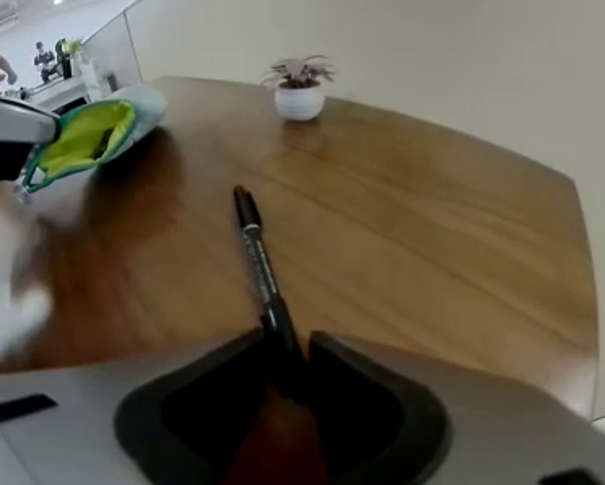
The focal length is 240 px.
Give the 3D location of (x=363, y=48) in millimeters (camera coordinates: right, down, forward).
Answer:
(87, -261, 267)

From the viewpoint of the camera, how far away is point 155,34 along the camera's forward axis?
20.42 inches

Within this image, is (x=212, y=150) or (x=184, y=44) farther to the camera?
(x=184, y=44)

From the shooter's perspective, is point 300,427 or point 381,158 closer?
point 300,427

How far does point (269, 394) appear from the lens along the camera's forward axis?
0.110m

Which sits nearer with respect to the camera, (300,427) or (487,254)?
(300,427)

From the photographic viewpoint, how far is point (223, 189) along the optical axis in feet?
0.648

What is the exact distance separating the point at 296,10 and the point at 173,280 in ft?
1.340

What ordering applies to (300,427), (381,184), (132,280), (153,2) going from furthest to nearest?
1. (153,2)
2. (381,184)
3. (132,280)
4. (300,427)

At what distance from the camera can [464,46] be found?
0.642 ft

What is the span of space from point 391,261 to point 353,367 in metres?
0.083

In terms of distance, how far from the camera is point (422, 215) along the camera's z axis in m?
0.172

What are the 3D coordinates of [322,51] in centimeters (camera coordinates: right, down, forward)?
(3.4, -28.7, 30.3)

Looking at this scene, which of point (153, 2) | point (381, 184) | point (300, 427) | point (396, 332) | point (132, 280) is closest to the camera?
point (300, 427)

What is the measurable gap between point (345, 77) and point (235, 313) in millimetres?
351

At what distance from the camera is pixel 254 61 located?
15.29 inches

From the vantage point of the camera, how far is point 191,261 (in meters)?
0.150

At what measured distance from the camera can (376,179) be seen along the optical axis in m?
0.201

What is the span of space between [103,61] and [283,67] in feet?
5.114

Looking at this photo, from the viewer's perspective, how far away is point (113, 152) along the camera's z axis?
6.94 inches

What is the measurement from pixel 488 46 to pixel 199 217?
13.53 inches

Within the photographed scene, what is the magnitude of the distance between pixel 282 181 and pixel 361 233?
0.084 m

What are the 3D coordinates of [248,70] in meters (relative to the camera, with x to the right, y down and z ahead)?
(-0.109, -0.344, 0.413)
